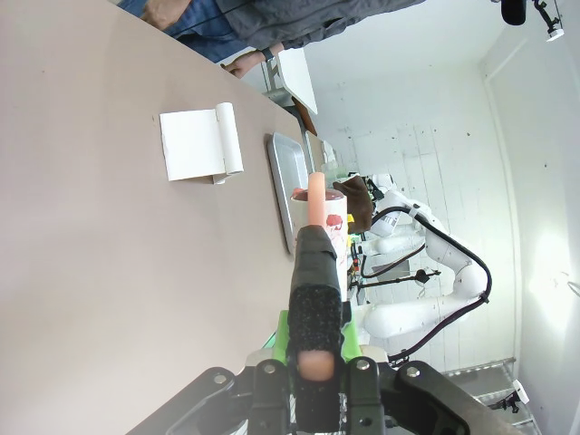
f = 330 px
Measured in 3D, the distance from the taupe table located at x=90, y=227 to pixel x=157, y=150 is 17 cm.
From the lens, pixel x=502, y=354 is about 334 cm away.
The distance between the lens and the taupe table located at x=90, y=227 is 30 cm.
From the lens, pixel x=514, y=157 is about 287 cm away.
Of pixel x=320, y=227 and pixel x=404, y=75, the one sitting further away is pixel x=404, y=75.
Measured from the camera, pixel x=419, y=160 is 349 cm away.
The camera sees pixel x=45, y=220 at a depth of 25 cm.
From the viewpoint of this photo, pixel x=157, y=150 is 43 cm away.
